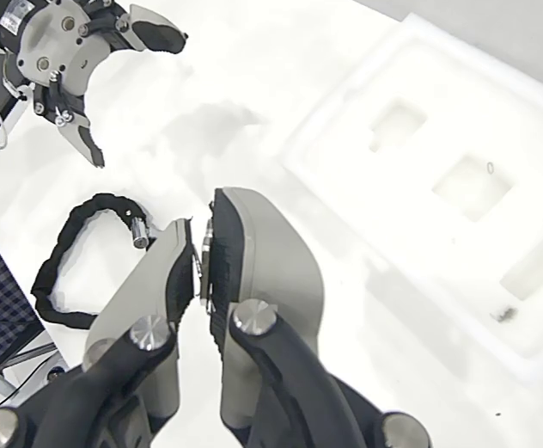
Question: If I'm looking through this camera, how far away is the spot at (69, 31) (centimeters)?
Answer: 31.2cm

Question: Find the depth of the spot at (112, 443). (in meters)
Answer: 0.070m

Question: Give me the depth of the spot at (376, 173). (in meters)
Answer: 0.420m

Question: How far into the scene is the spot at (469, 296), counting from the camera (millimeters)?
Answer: 375mm

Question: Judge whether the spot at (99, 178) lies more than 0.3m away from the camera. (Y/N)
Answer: Y

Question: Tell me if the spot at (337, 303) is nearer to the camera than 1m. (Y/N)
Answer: Y

